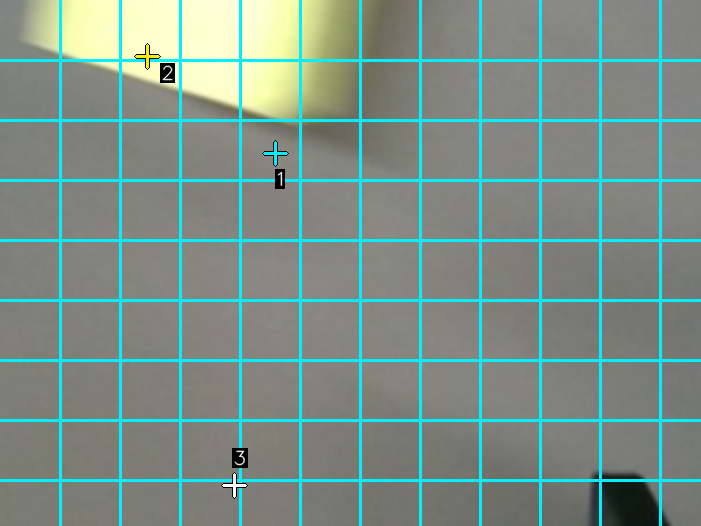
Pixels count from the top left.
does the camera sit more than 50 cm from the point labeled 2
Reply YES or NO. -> NO
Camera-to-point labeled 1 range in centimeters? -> About 32.1 cm
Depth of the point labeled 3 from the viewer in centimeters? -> About 34.6 cm
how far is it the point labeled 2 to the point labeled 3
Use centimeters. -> About 15.2 cm
